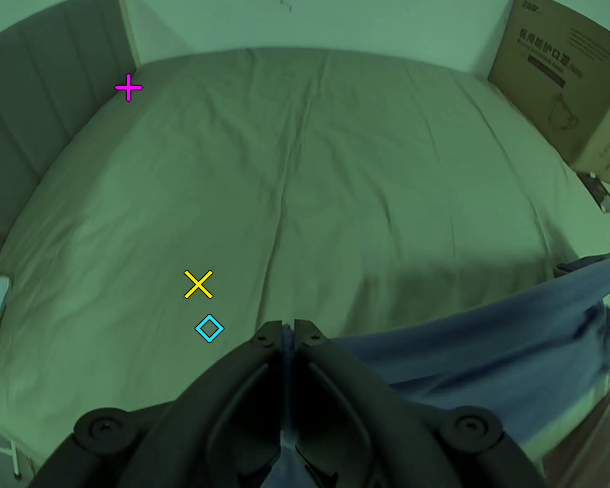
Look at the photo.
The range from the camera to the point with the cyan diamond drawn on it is 256mm.
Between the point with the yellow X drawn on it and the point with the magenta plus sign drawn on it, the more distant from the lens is the point with the magenta plus sign drawn on it.
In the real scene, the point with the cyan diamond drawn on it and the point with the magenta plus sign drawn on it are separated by 786mm, point to point.
